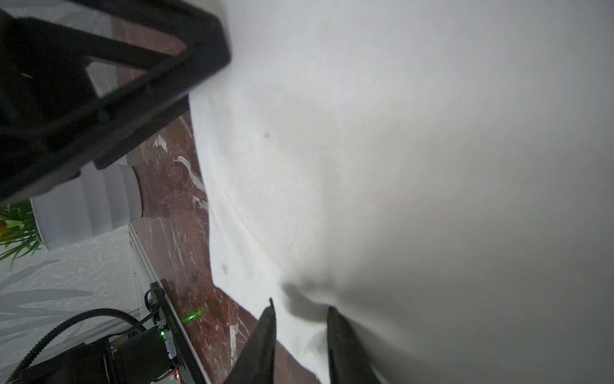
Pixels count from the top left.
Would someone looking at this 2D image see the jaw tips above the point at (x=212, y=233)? No.
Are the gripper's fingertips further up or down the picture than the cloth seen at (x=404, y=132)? The gripper's fingertips are further down in the picture.
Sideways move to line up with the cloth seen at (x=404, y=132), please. I'd say 2.5cm to the right.
